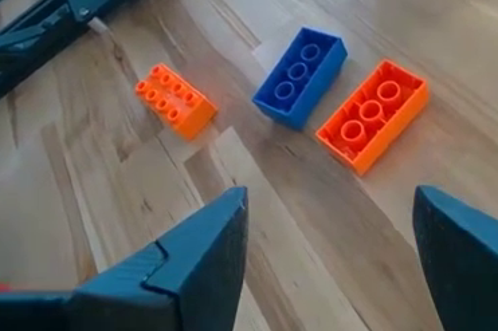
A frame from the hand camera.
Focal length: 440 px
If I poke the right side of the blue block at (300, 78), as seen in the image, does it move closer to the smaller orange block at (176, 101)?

yes

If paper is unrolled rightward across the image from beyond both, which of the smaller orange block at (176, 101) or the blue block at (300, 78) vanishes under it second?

the blue block

